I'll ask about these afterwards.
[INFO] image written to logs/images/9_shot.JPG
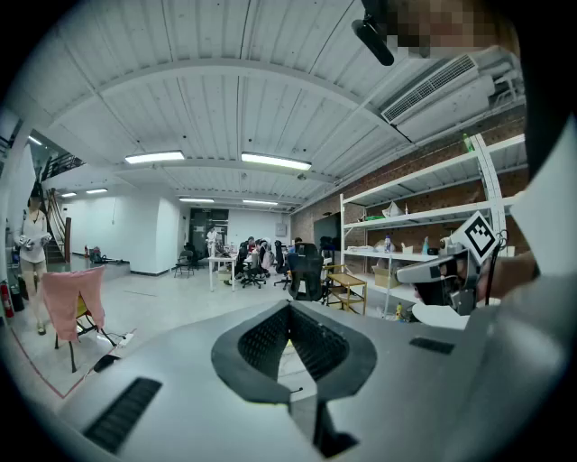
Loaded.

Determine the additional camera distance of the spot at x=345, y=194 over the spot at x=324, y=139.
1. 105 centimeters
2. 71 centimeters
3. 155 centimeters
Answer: 1
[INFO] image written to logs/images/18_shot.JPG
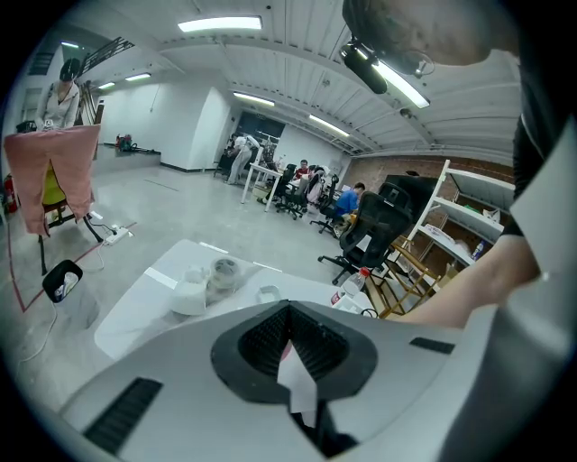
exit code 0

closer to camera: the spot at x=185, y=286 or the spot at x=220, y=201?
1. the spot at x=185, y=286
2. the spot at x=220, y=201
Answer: 1
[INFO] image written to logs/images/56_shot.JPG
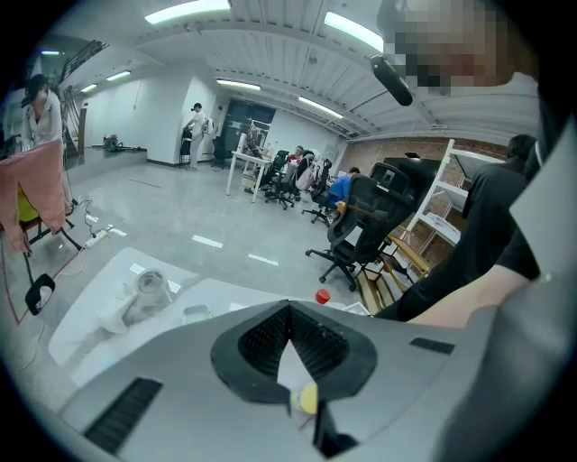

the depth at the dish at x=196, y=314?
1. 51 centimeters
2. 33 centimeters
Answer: 2
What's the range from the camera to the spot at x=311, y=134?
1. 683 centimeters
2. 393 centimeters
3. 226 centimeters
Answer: 2
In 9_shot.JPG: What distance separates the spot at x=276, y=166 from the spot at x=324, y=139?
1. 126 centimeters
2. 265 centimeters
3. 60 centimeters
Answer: 1
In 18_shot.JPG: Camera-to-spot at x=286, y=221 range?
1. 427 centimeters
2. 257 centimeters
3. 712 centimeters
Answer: 2
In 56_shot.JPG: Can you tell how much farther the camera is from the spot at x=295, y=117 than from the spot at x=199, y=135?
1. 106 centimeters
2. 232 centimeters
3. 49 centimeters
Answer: 1
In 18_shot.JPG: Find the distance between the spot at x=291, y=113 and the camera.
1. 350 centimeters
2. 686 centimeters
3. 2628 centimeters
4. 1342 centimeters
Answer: 1
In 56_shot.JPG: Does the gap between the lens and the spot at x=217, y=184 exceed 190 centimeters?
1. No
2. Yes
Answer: 2
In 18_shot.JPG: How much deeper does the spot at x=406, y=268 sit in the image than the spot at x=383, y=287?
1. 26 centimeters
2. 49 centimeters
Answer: 1
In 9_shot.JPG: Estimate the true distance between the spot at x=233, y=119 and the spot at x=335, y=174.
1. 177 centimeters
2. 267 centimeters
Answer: 2
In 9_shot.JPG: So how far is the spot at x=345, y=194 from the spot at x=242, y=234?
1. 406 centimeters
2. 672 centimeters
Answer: 1
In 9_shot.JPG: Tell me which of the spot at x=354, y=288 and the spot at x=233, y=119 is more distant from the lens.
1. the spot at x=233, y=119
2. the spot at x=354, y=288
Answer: 2
